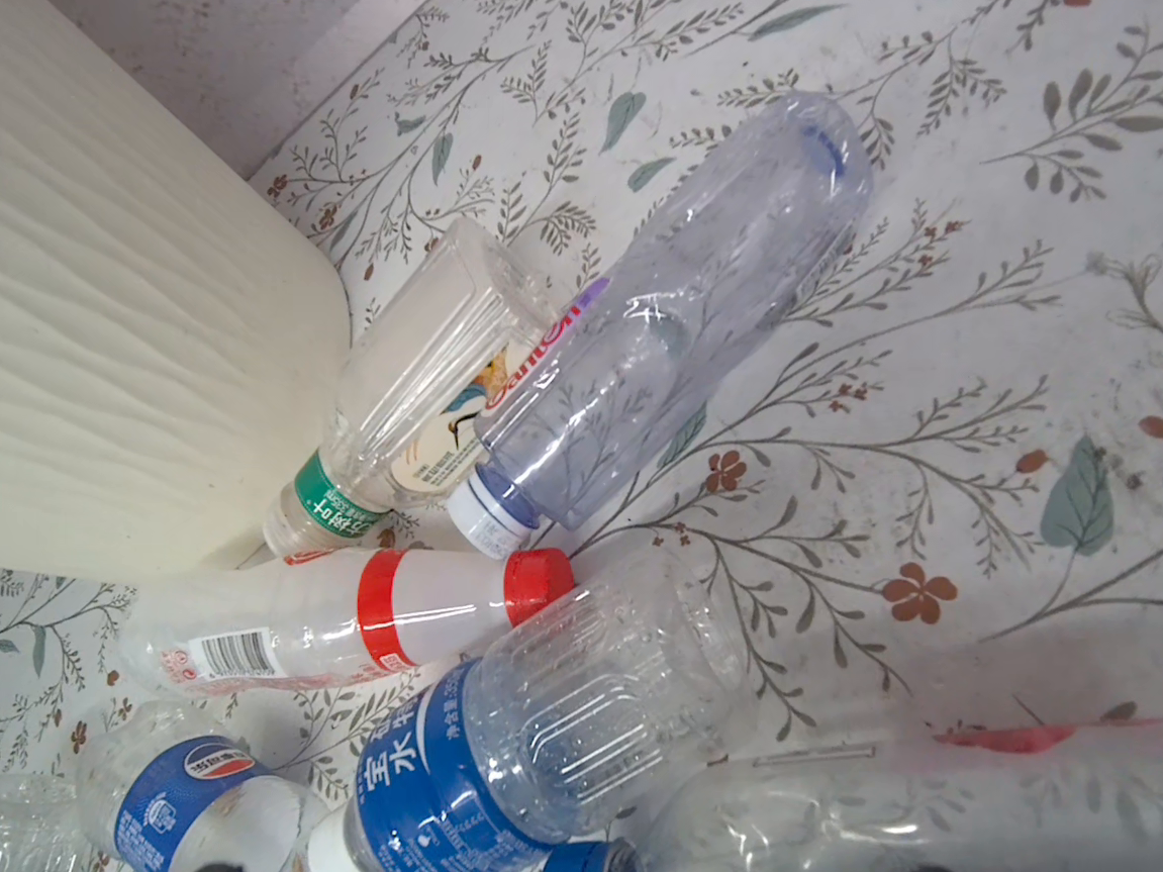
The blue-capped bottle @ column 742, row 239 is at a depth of 21.7cm.
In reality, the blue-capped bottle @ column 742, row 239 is 5.4cm wide.
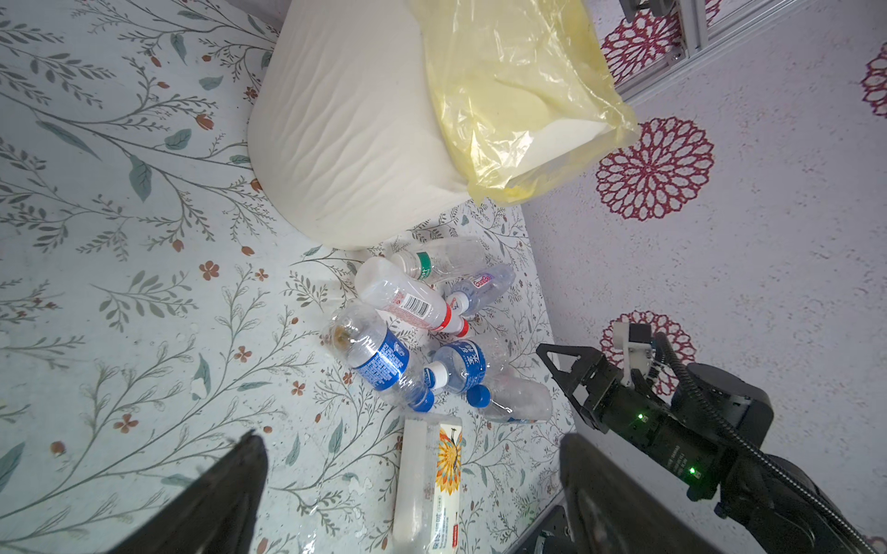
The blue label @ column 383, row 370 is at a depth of 33.1cm.
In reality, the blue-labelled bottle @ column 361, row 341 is 5.4cm wide.
